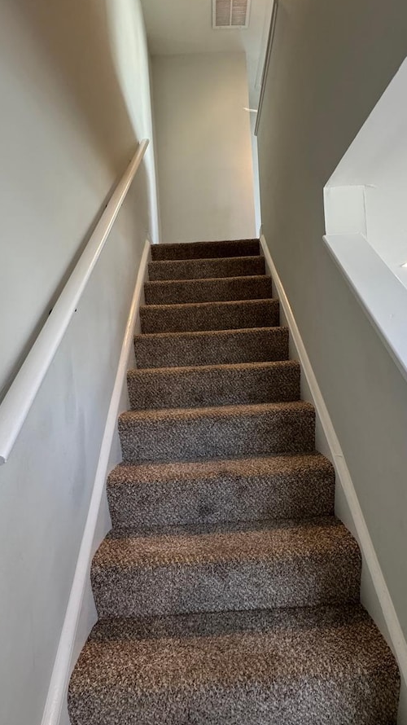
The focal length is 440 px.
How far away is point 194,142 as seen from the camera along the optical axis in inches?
168

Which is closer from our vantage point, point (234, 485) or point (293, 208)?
point (234, 485)

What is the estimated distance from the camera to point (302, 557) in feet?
4.01

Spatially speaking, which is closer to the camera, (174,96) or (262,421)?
(262,421)

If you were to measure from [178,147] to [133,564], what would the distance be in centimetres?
399

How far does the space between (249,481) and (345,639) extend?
1.68 feet

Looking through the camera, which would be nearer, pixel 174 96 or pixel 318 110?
pixel 318 110

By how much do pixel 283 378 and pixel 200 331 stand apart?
1.80 feet

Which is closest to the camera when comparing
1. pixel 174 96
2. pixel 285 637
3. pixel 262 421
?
pixel 285 637

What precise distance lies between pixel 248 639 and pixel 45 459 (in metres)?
0.68

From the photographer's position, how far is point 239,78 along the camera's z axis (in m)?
4.27

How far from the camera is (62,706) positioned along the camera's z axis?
0.97 meters

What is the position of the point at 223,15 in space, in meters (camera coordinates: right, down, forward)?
(0.17, -2.92, 3.81)

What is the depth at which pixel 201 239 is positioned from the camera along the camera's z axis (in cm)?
426

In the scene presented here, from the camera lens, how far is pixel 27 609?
2.93ft

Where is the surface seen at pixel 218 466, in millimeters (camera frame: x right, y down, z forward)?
(54, 363, 1536)

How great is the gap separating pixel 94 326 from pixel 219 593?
0.92m

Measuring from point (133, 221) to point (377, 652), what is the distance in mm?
2320

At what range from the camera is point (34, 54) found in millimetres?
1193

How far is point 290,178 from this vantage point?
6.30 ft

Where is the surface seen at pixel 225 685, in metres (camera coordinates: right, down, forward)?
(0.05, 0.73, 0.99)

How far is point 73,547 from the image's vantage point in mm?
1166

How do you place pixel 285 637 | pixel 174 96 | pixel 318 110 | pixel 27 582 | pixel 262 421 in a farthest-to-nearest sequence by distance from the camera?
pixel 174 96
pixel 262 421
pixel 318 110
pixel 285 637
pixel 27 582
